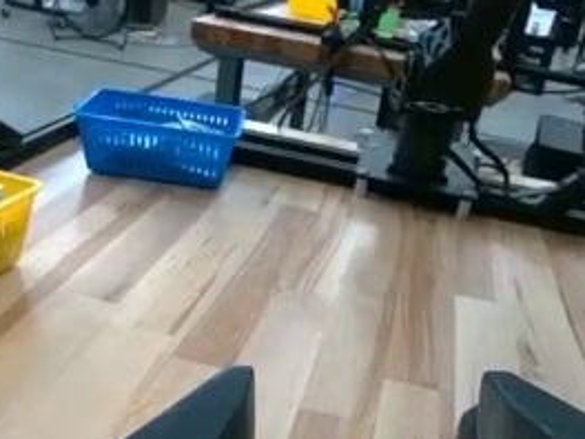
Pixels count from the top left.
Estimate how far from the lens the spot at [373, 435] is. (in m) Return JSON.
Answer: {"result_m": 0.377}
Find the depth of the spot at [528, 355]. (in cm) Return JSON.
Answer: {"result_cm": 48.2}
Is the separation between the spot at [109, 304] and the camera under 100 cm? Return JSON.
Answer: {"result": true}
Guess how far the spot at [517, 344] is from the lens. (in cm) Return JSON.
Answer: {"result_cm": 49.4}
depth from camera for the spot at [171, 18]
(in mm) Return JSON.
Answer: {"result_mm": 4306}
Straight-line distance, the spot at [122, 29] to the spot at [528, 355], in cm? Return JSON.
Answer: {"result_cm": 409.5}
